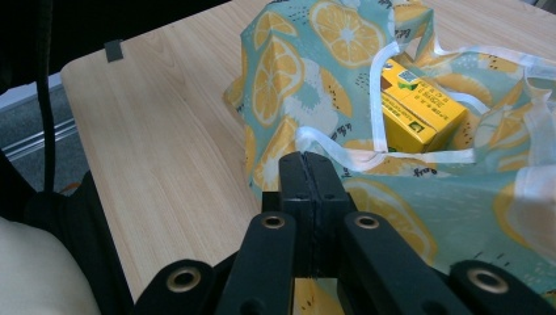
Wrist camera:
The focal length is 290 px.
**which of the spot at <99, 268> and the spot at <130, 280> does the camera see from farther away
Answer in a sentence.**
The spot at <99, 268> is further.

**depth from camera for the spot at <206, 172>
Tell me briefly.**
About 27.5 centimeters.

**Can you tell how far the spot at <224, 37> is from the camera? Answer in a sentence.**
The spot at <224, 37> sits about 39.8 centimeters away.

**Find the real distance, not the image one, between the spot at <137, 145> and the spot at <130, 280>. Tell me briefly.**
Looks like 13.7 centimeters.

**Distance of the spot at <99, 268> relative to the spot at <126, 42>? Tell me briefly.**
Just about 30.3 centimeters.

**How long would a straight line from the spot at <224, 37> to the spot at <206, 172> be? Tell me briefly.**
22.0 centimeters or so.

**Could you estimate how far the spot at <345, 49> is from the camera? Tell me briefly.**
About 17.8 centimeters from the camera.

